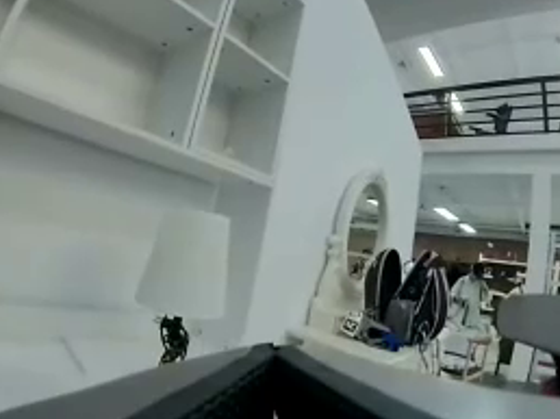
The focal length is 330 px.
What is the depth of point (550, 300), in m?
0.11
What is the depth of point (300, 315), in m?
1.45
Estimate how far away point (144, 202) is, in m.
0.91
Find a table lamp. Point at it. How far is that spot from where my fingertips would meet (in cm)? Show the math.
Where the fingertips would meet: at (295, 331), depth ≈ 11.0 cm
Table lamp: at (187, 268), depth ≈ 50.8 cm
Forward = object depth - fingertip depth = 50.8 - 11.0 = 39.8 cm
Right of the fingertips ≈ -14.4 cm
Down from the fingertips ≈ 8.7 cm
Total distance = √(forward² + right² + down²) = √(39.8² + (-14.4)² + 8.7²) = 43.2 cm
